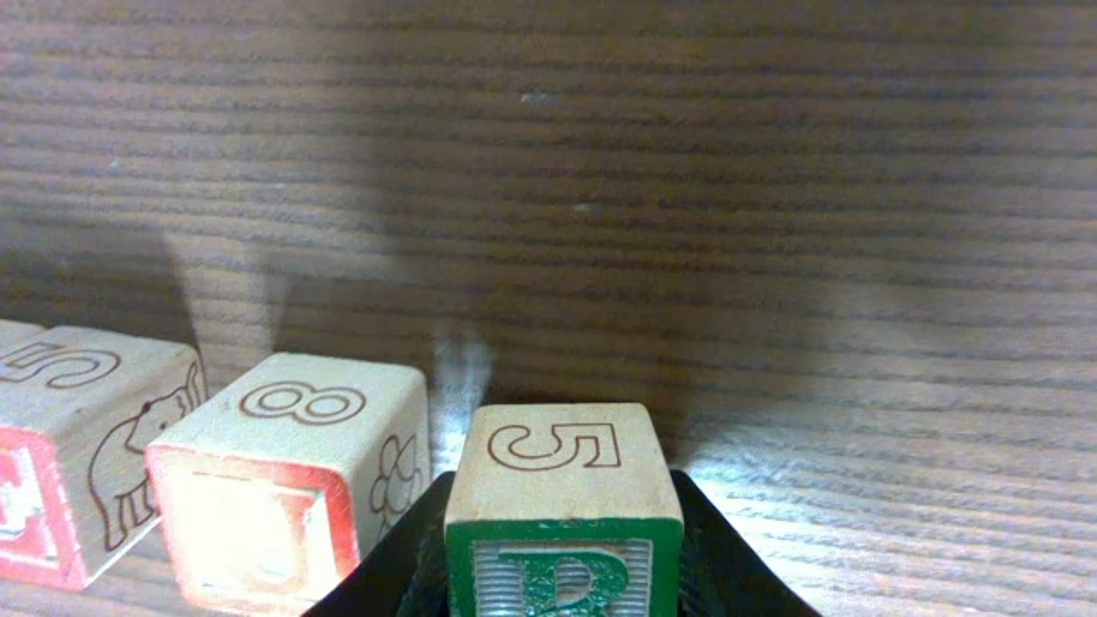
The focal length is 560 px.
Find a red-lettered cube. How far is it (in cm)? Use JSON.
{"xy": [71, 455], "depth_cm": 8.1}
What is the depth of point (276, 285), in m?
0.098
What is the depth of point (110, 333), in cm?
10.5
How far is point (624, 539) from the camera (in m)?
0.070
